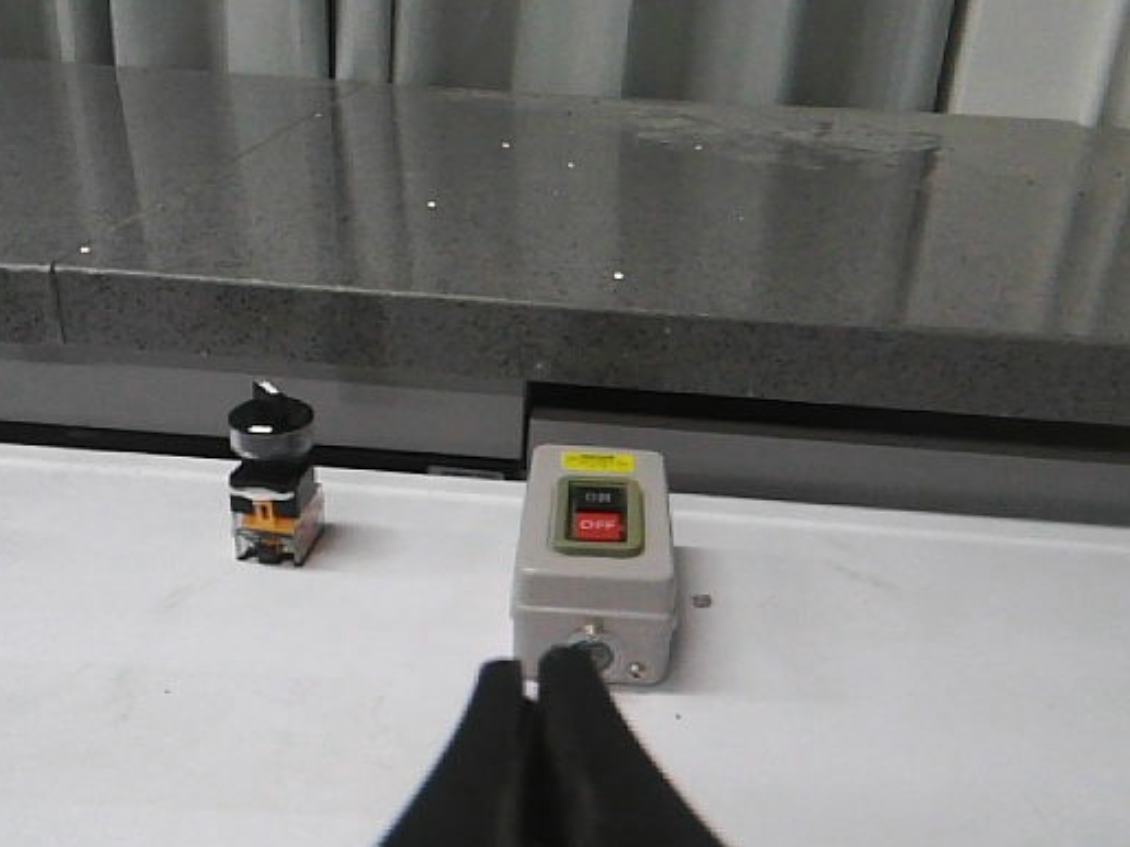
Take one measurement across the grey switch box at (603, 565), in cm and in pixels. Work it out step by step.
Real span ≈ 5.8 cm
Endpoints: (517, 559), (679, 571)
Apparent span = √((679 - 517)² + (571 - 559)²) = 162 px
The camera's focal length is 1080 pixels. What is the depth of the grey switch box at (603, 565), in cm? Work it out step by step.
Depth = focal length · real span / apparent span = 1080 · 5.8 / 162 = 38.7 cm
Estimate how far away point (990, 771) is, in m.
0.37
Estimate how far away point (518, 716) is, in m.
0.10
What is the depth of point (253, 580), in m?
0.45
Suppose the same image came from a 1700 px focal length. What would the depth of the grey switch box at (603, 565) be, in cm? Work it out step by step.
Depth = focal length · real span / apparent span = 1700 · 5.8 / 162 = 60.9 cm
